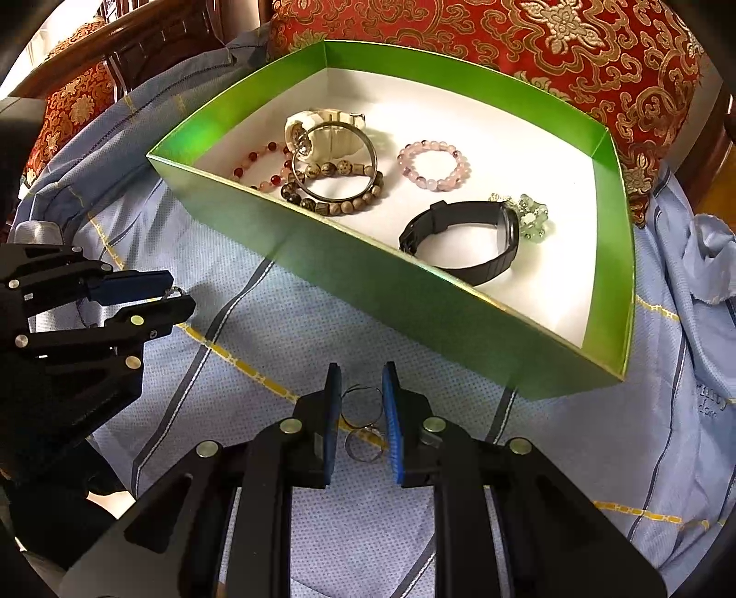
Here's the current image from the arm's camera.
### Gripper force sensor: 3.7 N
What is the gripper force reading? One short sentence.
The gripper force reading is 3.7 N.

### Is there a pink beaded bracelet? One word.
Yes

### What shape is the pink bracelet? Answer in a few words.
A round ring

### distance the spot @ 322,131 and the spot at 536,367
19.1 centimeters.

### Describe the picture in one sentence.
Black robot grippers are over a blue cloth, near a green box with a white inside that holds several bracelets and a black watch, with red and gold patterned cushions behind.

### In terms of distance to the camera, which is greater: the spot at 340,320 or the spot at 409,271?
The spot at 340,320.

